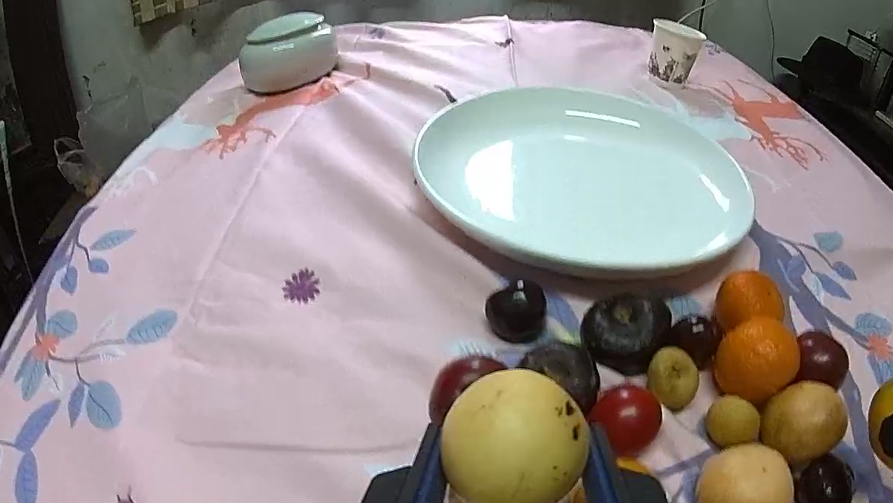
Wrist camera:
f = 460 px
Out of the yellow pear and the empty white oval plate, closest to the camera is the yellow pear.
The breadth of the yellow pear is about 3.5 cm.
Along the camera's viewing axis, the lidded white bowl is 44.1 cm out.
In camera coordinates, the paper cup has a depth of 47.6 cm.
